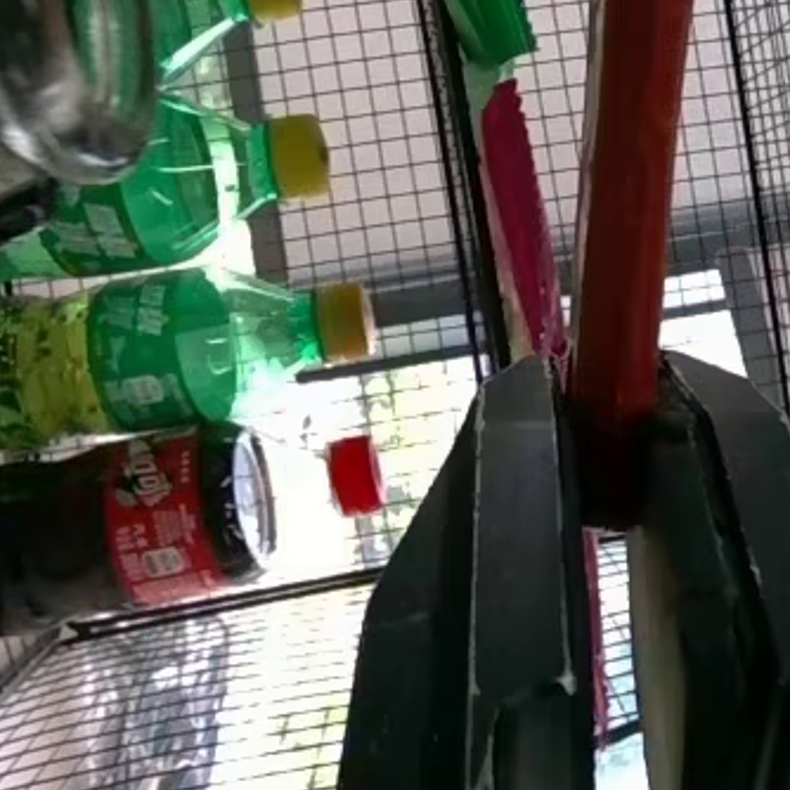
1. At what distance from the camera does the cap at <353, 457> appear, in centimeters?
Roughly 34.0 cm from the viewpoint.
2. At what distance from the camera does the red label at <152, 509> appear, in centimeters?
Roughly 32.4 cm from the viewpoint.
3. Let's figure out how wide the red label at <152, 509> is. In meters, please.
Approximately 0.034 m.
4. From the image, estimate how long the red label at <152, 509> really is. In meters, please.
Estimated 0.057 m.
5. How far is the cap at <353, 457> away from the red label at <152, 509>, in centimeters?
7.1 cm
